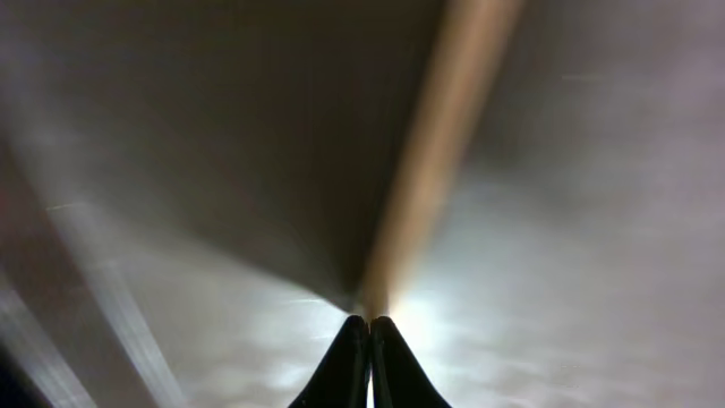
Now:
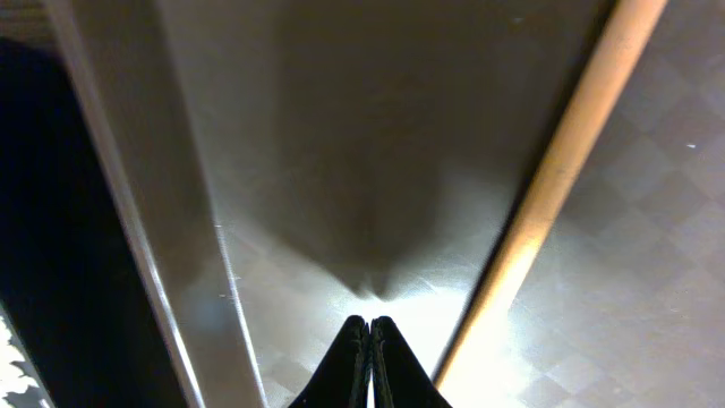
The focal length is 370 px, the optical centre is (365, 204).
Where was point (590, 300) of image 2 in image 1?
[492, 250]
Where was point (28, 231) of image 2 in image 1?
out of view
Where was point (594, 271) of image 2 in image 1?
[493, 219]
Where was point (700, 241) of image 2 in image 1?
[591, 179]
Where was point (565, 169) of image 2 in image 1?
[452, 110]
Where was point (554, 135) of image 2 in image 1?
[436, 71]
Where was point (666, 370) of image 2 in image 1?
[568, 309]
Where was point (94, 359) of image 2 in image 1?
out of view
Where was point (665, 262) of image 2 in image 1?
[561, 203]
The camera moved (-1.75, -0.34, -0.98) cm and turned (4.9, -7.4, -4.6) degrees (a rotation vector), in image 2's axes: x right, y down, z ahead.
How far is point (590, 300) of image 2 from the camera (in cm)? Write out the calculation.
Match in image 1: (492, 250)
Lens distortion: small
Without the rotation = (492, 250) rotated by (-4.9, 7.4, 4.6) degrees = (545, 299)
Shift in x = 545 - 590 = -45 px
Pixels from centre = 545 - 365 = 180 px
Depth = (focal length × move right - pixels from centre × move ahead) / shift = (370 × (-1.75) - 180 × (-0.98)) / (-45) = (-647.5 - (-176.4)) / (-45) = -471.1 / (-45) = 10.5 cm
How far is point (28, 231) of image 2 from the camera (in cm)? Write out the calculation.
Match in image 1: out of view, so can't triangulate
Depth ≈ 10.3 cm
